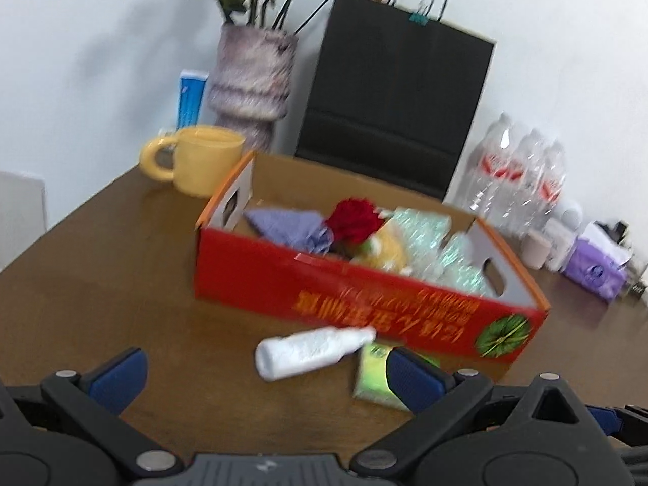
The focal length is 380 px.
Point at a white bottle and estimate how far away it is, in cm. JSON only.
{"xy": [311, 352], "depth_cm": 25.7}
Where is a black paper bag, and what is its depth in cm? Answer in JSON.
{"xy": [397, 91], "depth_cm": 49.8}
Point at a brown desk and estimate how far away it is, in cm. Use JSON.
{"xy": [69, 303], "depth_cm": 28.0}
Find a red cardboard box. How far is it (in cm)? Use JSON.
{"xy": [346, 295], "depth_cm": 29.5}
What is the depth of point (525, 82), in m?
0.54
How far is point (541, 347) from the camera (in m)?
0.35
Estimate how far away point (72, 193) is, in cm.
81.2
